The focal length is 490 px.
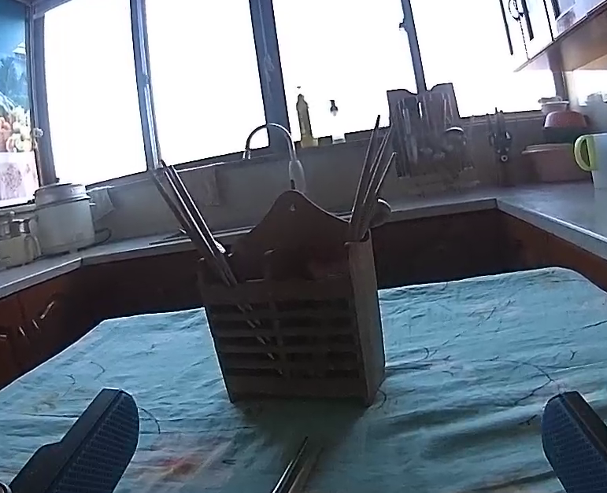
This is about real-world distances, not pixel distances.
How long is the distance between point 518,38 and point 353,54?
2.488 ft

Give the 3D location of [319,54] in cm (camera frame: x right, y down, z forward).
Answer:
(6.3, -88.0, 210.6)

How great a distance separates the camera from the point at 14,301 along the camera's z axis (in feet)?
4.214

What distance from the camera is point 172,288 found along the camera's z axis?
1.588m

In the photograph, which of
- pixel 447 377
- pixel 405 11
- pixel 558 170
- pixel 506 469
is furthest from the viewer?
pixel 405 11

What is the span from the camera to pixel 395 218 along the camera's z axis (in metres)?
1.416

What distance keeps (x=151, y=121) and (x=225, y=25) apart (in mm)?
598

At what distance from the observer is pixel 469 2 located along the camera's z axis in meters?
1.939

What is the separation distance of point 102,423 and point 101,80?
2.620m

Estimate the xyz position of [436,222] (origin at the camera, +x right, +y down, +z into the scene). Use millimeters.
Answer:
(391, -72, 1393)

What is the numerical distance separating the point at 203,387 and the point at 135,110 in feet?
7.021

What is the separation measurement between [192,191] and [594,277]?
174.5 centimetres

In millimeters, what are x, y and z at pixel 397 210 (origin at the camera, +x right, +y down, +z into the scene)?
(280, -109, 1434)

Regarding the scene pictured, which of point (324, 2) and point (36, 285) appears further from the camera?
point (324, 2)

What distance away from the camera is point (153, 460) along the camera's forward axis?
34.8 centimetres

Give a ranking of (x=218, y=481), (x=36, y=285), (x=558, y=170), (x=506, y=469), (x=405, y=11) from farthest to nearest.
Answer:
(x=405, y=11) → (x=558, y=170) → (x=36, y=285) → (x=218, y=481) → (x=506, y=469)

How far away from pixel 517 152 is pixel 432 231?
0.604m

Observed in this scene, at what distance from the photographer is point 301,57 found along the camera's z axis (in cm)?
212.2

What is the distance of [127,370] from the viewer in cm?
56.9

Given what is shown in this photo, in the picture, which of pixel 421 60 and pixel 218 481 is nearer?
pixel 218 481

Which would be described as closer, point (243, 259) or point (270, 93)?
point (243, 259)

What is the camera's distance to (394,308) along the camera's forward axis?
644 millimetres

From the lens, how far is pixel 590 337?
418 mm
